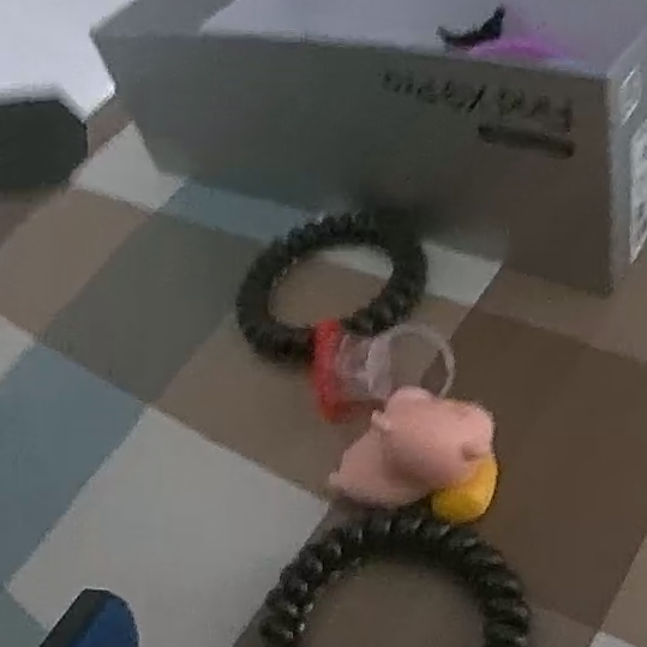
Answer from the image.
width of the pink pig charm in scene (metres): 0.020
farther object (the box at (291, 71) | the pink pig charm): box
